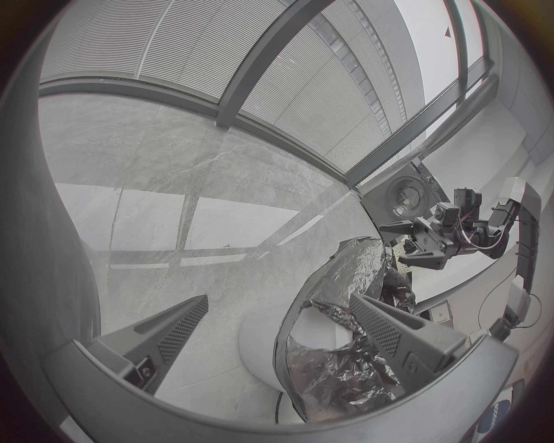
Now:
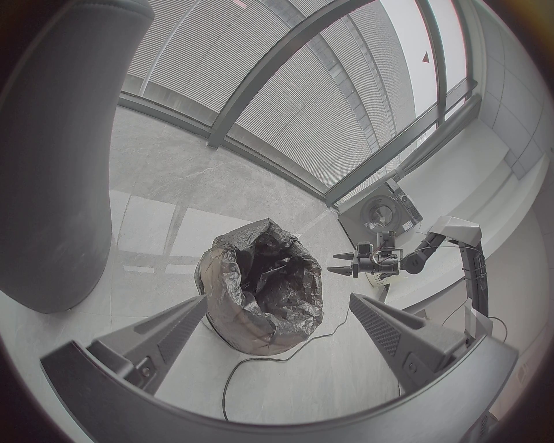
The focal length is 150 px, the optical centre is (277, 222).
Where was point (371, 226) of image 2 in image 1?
[399, 209]
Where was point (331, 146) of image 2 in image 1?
[356, 121]
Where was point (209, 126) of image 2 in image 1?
[215, 104]
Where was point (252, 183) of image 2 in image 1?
[276, 169]
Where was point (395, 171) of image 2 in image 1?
[419, 149]
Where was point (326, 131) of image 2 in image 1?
[351, 105]
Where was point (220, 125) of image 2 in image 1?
[230, 98]
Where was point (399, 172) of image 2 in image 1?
[423, 150]
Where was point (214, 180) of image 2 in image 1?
[233, 168]
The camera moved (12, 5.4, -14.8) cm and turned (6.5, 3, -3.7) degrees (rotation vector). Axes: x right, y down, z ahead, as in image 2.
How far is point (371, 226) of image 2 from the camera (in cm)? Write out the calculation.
In image 1: (399, 209)
Lens distortion: too large to triangulate
Estimated depth: about 150.9 cm
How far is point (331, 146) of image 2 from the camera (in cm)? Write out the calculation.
In image 1: (356, 121)
Lens distortion: too large to triangulate
Estimated depth: about 119.8 cm
